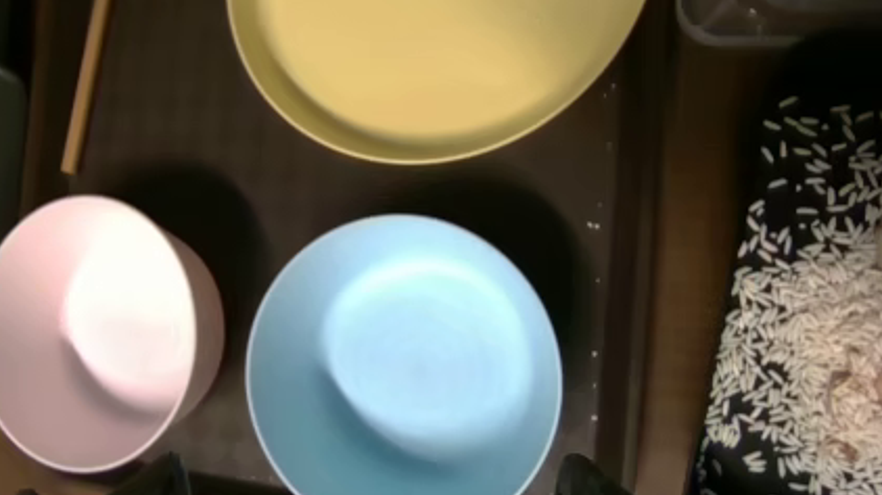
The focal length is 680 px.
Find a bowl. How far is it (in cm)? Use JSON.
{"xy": [404, 351], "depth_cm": 29.4}
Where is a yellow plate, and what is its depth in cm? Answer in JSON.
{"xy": [433, 5], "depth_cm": 30.2}
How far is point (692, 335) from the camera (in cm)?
26.2
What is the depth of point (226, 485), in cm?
31.9
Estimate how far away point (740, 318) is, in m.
0.258
